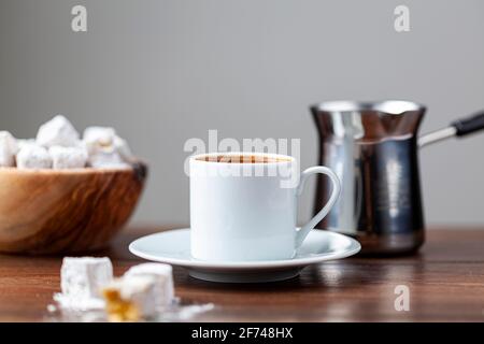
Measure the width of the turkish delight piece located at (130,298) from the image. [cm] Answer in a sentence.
Measured across, the turkish delight piece located at (130,298) comes to 2.4 centimeters.
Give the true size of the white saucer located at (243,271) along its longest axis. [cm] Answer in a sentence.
A ruler laid along the white saucer located at (243,271) would read about 11.9 centimeters.
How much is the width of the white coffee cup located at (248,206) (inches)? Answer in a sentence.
Side to side, the width of the white coffee cup located at (248,206) is about 2.1 inches.
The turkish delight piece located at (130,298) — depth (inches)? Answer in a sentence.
From where the picture was taken, the turkish delight piece located at (130,298) is about 21.2 inches away.
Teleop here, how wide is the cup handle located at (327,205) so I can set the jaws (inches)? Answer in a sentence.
The cup handle located at (327,205) measures 0.8 inches across.
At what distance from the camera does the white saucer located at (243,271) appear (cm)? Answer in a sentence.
The distance between the lens and the white saucer located at (243,271) is 59.2 centimeters.
